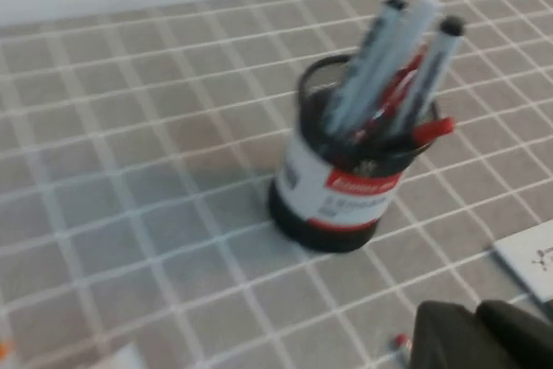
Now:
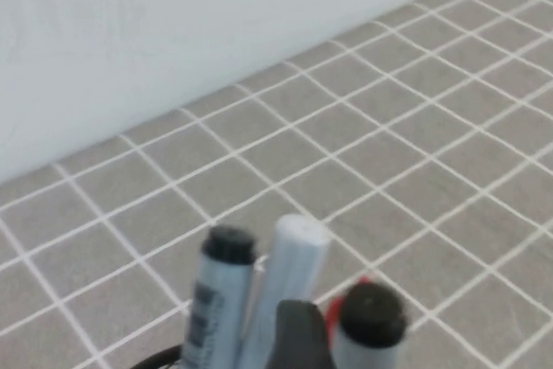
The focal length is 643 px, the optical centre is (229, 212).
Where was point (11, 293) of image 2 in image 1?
[216, 57]
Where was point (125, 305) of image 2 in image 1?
[285, 80]
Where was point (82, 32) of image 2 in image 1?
out of view
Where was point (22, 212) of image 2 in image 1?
[223, 16]
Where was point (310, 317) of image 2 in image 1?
on the gripper
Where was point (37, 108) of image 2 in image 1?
out of view
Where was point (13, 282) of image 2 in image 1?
[217, 52]
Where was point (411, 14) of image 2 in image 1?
out of view
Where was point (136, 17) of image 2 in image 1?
out of view
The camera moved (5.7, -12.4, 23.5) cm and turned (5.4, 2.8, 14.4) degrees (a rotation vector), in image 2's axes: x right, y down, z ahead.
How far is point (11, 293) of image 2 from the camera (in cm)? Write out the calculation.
Match in image 1: (216, 57)
Lens distortion: small
Corrected for the turn = (216, 57) rotated by (-5.4, -2.8, -14.4) degrees = (155, 131)
Parallax in y = 131 - 293 = -162 px
Pixels from centre = 131 - 212 = -81 px
Depth = (focal length * move down - pixels from centre * move ahead) / parallax = (643 * (-12.4) - (-81) * 23.5) / (-162) = (-7973.2 - (-1903.5)) / (-162) = -6069.7 / (-162) = 37.5 cm
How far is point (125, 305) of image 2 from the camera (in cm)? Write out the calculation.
Match in image 1: (285, 80)
Lens distortion: small
Corrected for the turn = (285, 80) rotated by (-5.4, -2.8, -14.4) degrees = (227, 136)
Parallax in y = 136 - 305 = -169 px
Pixels from centre = 136 - 212 = -76 px
Depth = (focal length * move down - pixels from centre * move ahead) / parallax = (643 * (-12.4) - (-76) * 23.5) / (-169) = (-7973.2 - (-1786)) / (-169) = -6187.2 / (-169) = 36.6 cm
